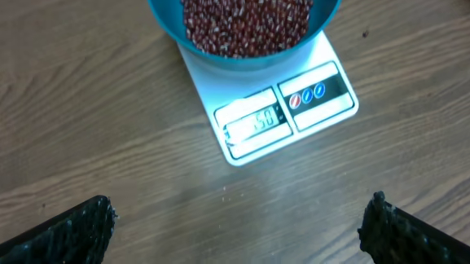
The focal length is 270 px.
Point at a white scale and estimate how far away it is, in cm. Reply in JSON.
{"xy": [286, 112], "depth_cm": 27.7}
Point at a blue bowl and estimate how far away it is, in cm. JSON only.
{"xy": [245, 11], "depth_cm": 26.1}
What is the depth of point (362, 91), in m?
0.298
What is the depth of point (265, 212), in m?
0.273
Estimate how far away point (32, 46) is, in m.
0.321
